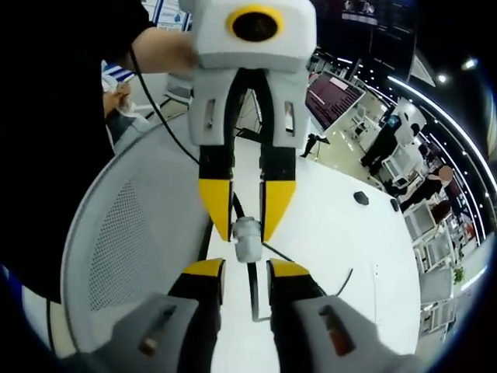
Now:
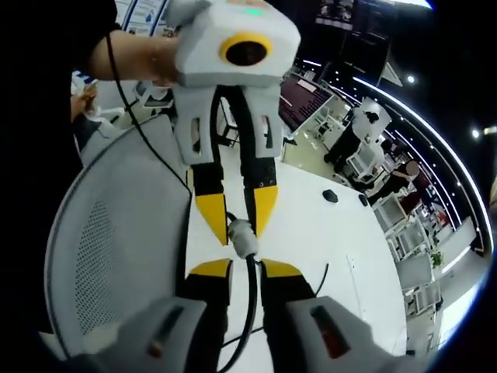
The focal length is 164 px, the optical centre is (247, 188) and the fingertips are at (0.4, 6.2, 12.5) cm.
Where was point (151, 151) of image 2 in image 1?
[179, 144]
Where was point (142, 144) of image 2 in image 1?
[170, 137]
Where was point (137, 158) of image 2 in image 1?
[164, 150]
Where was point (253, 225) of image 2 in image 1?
[262, 221]
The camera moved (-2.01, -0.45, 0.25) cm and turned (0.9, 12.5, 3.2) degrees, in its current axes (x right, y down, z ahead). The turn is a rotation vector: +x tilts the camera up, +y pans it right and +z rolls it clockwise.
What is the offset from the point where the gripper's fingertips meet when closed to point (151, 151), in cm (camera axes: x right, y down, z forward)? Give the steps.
In image 1: (179, 144)
Lens distortion: too large to triangulate
Estimated depth ≈ 23.2 cm
Right of the camera ≈ -15.8 cm
Down from the camera ≈ -6.0 cm
From the fingertips = (right, down, depth) − fingertips = (-15.8, -6.0, 23.2) − (0.4, 6.2, 12.5) = (-16.2, -12.2, 10.7) cm
Between the fingers? no
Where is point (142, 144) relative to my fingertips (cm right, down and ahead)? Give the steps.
In image 1: (170, 137)
Lens distortion: too large to triangulate
Estimated depth ≈ 20.5 cm
Right of the camera ≈ -15.9 cm
Down from the camera ≈ -6.7 cm
From the fingertips = (right, down, depth) − fingertips = (-15.9, -6.7, 20.5) − (0.4, 6.2, 12.5) = (-16.3, -12.9, 8.0) cm
Between the fingers? no
